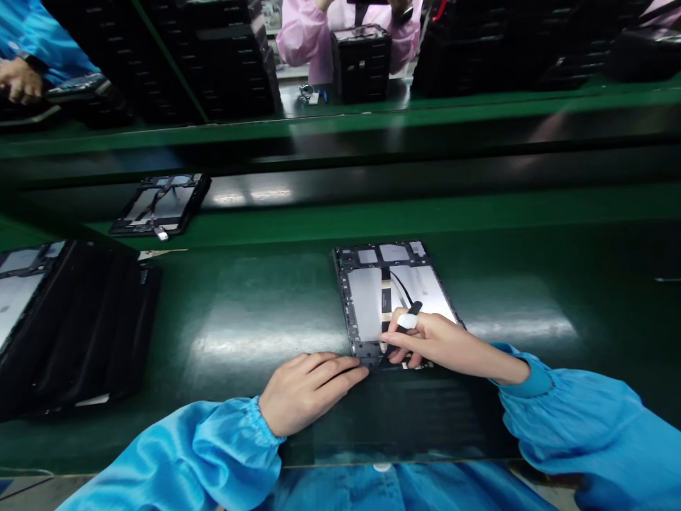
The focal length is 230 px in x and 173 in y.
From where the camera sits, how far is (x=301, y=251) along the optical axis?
1.372 ft

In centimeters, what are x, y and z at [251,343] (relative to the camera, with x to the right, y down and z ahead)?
(-13.0, 17.1, 32.3)

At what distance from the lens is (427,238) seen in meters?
0.435

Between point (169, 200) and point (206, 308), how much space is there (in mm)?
388

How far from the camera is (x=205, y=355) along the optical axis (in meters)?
0.312

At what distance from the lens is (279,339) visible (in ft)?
1.071

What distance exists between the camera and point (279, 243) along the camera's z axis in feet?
1.418

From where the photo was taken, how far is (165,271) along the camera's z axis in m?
0.395

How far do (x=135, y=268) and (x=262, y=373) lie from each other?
0.307 meters

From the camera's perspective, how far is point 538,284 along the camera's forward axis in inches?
14.80

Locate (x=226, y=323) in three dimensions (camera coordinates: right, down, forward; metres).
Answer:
(-0.178, 0.140, 0.341)

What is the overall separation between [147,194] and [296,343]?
582 mm

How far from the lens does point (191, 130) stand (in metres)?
0.755

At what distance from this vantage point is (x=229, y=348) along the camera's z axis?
317 mm

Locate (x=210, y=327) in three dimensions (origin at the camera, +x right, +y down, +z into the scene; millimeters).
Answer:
(-201, 147, 338)

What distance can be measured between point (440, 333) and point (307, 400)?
0.164 meters
